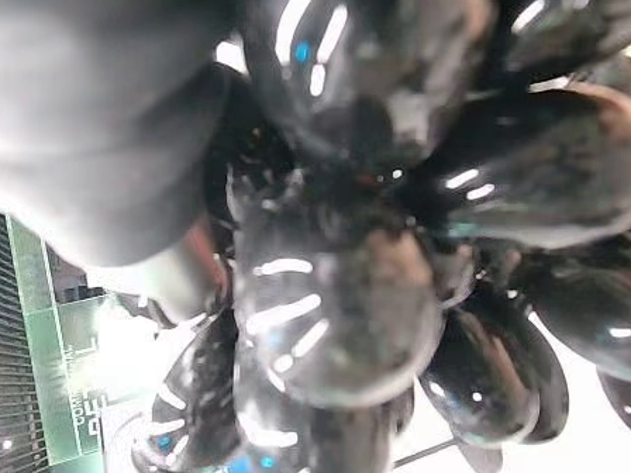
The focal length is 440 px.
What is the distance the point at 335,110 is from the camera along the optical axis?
61mm

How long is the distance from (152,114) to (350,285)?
0.037 m

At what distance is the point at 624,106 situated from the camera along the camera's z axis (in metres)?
0.068

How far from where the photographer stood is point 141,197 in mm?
70

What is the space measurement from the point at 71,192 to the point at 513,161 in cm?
6.5

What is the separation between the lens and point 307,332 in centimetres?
6.4

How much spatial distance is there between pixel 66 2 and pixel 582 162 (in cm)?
6.9

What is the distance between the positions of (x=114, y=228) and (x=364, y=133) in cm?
4.4

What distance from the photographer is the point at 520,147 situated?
6.7 centimetres

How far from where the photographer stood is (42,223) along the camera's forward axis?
0.069 meters

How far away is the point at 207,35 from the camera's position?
61 millimetres

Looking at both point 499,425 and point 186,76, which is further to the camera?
point 499,425

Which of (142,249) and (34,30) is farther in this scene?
(142,249)

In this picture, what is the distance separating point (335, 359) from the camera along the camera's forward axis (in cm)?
6.4

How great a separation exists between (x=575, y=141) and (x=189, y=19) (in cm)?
5.5

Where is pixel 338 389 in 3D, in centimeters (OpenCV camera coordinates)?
(0.3, 2.2, 6.5)

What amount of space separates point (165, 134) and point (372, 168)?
3.1 centimetres

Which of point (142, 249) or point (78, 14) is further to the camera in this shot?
point (142, 249)

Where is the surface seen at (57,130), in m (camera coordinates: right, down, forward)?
(-0.035, -0.015, 0.057)

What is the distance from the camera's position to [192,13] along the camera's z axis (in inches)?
2.28

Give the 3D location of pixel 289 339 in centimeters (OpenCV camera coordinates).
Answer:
(-0.4, 1.5, 6.5)
